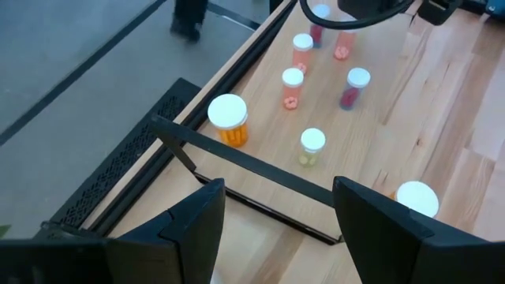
[request] After rotating the image 180 degrees, does the bottle at column 312, row 139 appear to the left of the white cap at column 226, row 111?
[reply] yes
[request] If the gripper needs to retreat from the white cap at column 226, row 111, does it go left or right from the camera's viewpoint?
[reply] right
[request] Sweeping right in the camera image, does the gripper travel away from or toward the bottle at column 312, row 139?
[reply] toward
